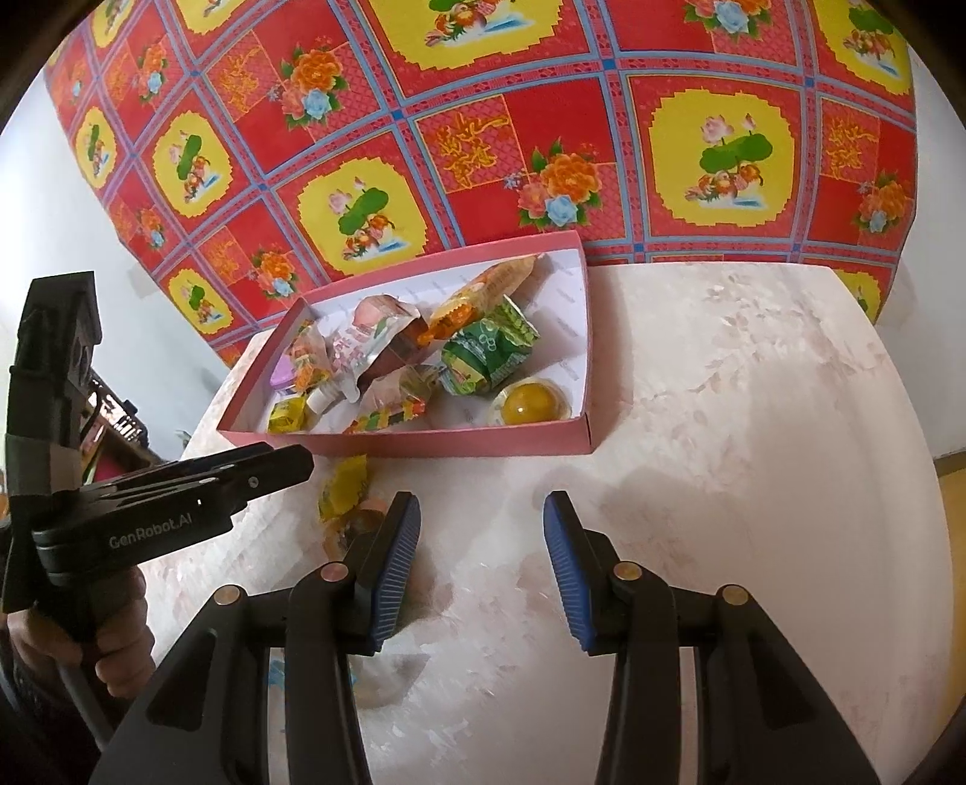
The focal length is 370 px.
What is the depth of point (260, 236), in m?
0.29
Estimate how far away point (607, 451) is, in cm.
17.3
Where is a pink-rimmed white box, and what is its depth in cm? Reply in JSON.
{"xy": [558, 249], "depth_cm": 26.2}
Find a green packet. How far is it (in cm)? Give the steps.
Position in the image: (491, 347)
Endpoints: (443, 386), (525, 318)
Size in the image = √((525 − 443)² + (386 − 318)²) = 107 px
Actual size ≈ 5.9 cm
Depth = focal length × actual size / size in the image = 370 × 5.9 / 107 = 20.4 cm
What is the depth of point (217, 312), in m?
0.39
